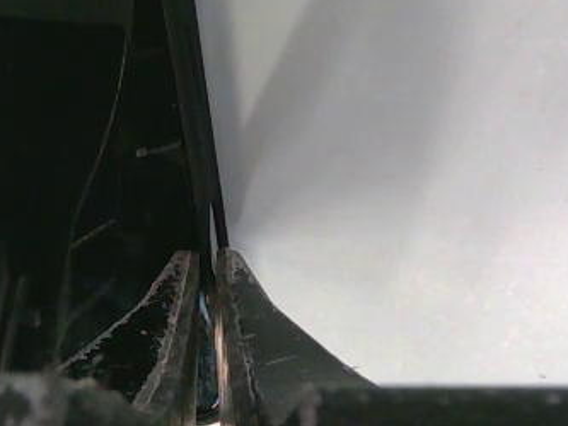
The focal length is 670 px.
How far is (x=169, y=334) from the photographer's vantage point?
0.305 ft

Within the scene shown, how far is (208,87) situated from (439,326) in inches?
2.93

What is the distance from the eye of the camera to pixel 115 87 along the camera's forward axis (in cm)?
13.6

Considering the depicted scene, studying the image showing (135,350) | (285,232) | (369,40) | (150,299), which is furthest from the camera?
(285,232)

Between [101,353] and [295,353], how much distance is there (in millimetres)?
25

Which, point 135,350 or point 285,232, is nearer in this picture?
point 135,350

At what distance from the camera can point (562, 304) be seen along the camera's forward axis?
14.5 centimetres

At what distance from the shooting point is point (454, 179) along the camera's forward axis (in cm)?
13.9

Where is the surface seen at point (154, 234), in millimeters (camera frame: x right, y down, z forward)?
(-31, 5, 152)

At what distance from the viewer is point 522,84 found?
0.128m

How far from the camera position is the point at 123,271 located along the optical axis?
158 millimetres

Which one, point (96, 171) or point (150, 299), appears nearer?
point (150, 299)

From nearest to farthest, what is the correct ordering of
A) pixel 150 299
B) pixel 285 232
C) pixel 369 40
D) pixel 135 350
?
pixel 135 350
pixel 150 299
pixel 369 40
pixel 285 232

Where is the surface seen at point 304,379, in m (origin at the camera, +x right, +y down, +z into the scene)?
(0.002, 0.019, 0.078)

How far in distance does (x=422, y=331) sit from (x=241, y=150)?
58 millimetres

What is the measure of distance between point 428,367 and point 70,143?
0.097 metres

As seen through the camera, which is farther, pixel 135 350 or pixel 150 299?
pixel 150 299

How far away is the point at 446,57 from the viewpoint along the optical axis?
12.9 cm

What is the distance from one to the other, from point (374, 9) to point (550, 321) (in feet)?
0.248

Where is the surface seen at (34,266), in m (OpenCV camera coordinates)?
(-0.063, 0.013, 0.162)

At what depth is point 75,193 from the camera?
149 millimetres

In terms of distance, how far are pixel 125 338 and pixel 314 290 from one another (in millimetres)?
74

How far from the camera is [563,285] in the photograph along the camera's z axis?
0.143 m
